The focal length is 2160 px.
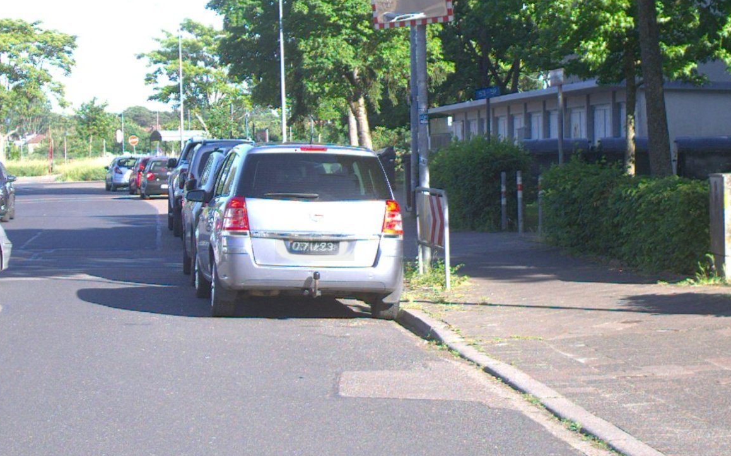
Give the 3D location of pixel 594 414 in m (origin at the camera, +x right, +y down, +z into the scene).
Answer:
(1.24, 1.01, 11.82)

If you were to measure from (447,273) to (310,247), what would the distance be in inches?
139

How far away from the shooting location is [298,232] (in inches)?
753

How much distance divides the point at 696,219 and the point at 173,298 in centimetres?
579

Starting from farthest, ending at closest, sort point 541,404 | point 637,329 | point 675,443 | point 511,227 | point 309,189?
point 511,227 → point 309,189 → point 637,329 → point 541,404 → point 675,443

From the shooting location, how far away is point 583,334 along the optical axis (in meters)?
15.9

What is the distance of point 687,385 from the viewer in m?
12.7

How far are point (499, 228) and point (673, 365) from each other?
658 inches

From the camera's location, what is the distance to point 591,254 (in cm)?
2425

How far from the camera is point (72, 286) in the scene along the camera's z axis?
20937 mm

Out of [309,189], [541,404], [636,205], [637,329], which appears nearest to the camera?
[541,404]

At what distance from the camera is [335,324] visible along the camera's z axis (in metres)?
17.2

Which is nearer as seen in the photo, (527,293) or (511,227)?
(527,293)

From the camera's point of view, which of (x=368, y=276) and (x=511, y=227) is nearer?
(x=368, y=276)

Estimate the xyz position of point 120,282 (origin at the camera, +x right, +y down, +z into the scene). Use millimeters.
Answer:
(-2488, 551, 21914)

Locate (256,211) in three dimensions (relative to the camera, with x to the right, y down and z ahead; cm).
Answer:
(-97, -15, 1913)

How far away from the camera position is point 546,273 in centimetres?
2155

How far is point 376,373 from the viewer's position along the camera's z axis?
529 inches

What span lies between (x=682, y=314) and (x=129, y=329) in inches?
168

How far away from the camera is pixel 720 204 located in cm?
2160

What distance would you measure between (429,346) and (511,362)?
1001 mm

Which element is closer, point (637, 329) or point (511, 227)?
point (637, 329)

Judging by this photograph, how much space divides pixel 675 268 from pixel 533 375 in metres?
7.83
